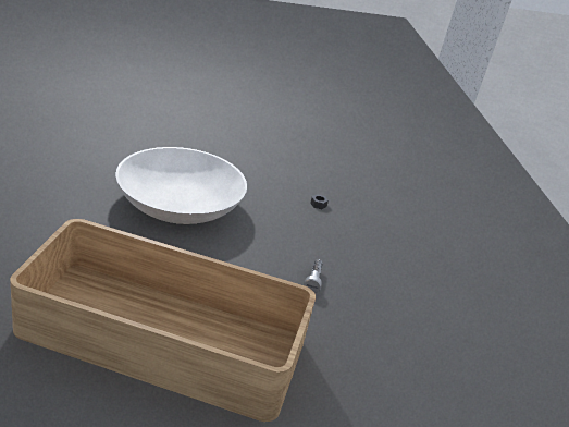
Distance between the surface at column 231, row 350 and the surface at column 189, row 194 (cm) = 28.6
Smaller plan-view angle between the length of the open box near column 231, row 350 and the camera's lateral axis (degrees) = 14
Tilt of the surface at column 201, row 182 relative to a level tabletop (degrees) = 33
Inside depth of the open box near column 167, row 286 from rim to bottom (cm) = 5.6
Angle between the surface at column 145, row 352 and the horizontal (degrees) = 90
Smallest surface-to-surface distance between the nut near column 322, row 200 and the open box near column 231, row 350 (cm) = 25.4
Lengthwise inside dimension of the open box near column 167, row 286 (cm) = 25.1
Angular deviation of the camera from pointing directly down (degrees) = 59
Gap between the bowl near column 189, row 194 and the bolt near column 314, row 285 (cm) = 11.4
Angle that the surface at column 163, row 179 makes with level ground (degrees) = 31
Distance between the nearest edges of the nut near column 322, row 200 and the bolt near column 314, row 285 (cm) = 13.6
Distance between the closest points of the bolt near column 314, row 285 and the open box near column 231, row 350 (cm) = 7.3
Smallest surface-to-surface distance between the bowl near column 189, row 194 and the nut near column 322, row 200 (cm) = 10.2
